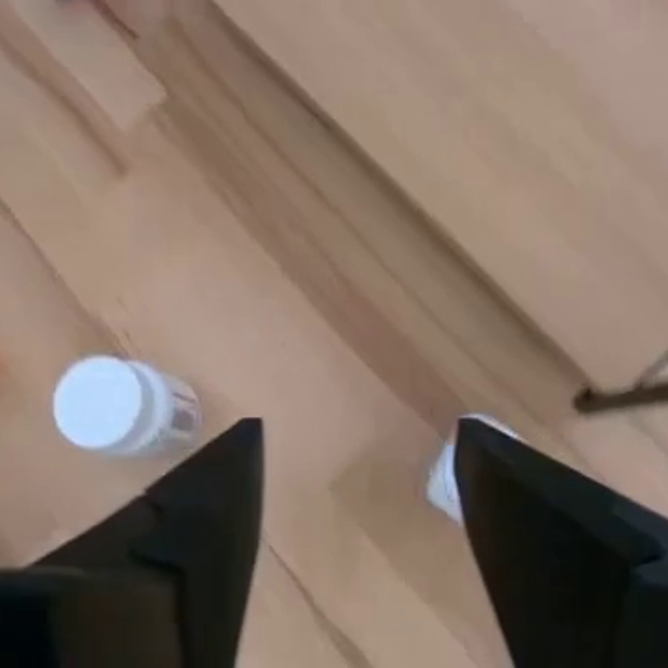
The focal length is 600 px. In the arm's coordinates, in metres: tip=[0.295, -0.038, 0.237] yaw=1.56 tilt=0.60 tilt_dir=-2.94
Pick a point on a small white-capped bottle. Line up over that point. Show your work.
Small white-capped bottle: at (125, 407)
Spot straight below the gripper: (385, 465)
Error right in the picture ≈ -0.116 m
Error up in the picture ≈ 0.024 m
Picture right, in the arm's axes = (cos(yaw), sin(yaw)) = (cos(1.56), sin(1.56)) = (0.011, 1.000)
Picture up, in the arm's axes = (-sin(yaw), cos(yaw)) = (-1.000, 0.011)
Move = error right * picture right + error up * picture up = -0.116 * (0.011, 1.000) + 0.024 * (-1.000, 0.011) = (-0.025, -0.116) m
Goal = tip + move = (0.295, -0.038) + (-0.025, -0.116) = (0.270, -0.154) m
Length of the move = sqrt((-0.025)^2 + (-0.116)^2) = 0.119 m
Already lined up (within 0.02 m)? 0.119 >= 0.02, so no
